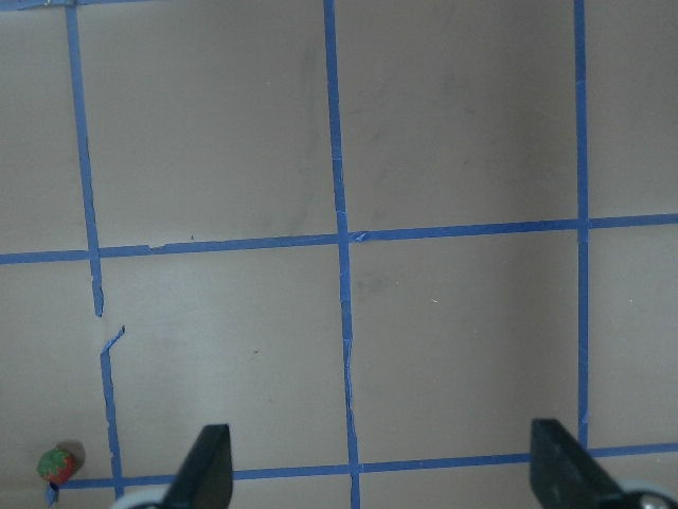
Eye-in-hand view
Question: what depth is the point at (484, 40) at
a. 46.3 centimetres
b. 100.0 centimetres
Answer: a

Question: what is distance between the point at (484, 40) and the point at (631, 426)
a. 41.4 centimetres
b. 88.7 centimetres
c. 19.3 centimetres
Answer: a

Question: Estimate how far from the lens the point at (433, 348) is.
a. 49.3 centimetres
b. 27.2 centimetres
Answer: a

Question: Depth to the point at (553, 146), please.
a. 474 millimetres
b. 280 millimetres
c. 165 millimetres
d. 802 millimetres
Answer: a

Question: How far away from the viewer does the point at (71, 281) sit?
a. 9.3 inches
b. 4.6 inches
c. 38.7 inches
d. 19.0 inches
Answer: d

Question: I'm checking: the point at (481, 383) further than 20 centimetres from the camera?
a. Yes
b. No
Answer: a

